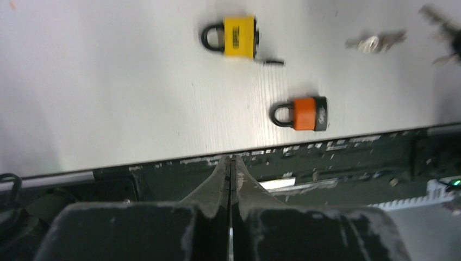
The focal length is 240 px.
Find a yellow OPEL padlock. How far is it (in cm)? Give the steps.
Location: (237, 27)
Edge pixels: (241, 56), (250, 16)
Size in pixels = √((250 - 241)² + (56 - 16)²) = 41 px
Physical size ≈ 4.5 cm
Distance = focal length · physical size / size in pixels = 240 · 4.5 / 41 = 26.3 cm
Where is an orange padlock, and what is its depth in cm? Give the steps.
Location: (309, 110)
Edge pixels: (270, 113), (326, 113)
Size in pixels = 326 - 270 = 56 px
Physical size ≈ 7.4 cm
Distance = focal length · physical size / size in pixels = 240 · 7.4 / 56 = 31.7 cm
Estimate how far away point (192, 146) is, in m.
0.320
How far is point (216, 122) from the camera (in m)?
0.316
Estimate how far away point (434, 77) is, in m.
0.337
